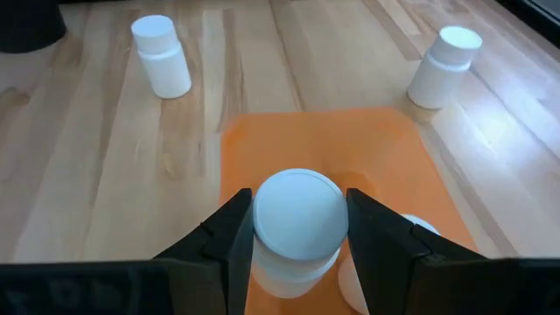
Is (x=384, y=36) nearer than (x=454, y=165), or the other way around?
(x=454, y=165)

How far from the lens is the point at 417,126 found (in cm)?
27.7

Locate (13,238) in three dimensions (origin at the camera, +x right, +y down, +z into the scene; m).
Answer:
(-0.192, 0.058, 0.204)

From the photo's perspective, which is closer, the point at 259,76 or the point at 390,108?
the point at 390,108

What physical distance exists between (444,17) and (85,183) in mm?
488

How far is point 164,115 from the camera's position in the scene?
0.279 meters

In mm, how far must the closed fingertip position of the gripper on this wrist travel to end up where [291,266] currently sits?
23

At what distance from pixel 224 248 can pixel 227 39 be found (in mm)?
347

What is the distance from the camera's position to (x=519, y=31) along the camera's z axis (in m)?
0.382

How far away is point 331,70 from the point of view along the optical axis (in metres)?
0.326

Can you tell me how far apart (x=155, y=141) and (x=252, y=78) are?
0.125 m

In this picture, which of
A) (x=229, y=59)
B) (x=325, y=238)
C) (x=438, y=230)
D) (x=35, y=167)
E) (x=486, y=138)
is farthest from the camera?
(x=229, y=59)

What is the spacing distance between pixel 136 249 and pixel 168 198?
0.044 meters

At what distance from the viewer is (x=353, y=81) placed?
31.5 centimetres

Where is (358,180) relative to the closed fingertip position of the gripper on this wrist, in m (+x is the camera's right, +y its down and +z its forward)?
(0.057, 0.001, 0.129)

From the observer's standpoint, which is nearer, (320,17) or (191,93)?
(191,93)

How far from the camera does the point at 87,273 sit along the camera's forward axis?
0.033m

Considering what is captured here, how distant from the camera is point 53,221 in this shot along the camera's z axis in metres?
0.212

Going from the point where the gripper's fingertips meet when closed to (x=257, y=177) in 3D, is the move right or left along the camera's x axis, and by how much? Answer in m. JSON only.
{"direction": "left", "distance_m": 0.027}

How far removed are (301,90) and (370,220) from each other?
240 mm

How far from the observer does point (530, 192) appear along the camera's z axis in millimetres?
234

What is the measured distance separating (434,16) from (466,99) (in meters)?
0.175

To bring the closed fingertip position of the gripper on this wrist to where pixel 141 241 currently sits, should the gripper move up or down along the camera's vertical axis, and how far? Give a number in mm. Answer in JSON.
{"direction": "down", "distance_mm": 42}

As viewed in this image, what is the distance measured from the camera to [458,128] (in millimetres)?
276

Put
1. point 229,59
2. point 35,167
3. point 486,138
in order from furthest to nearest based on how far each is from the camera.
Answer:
1. point 229,59
2. point 486,138
3. point 35,167

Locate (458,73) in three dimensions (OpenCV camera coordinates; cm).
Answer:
(16.4, -7.7, 25.4)

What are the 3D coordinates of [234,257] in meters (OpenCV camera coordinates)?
(-0.011, 0.024, 0.069)
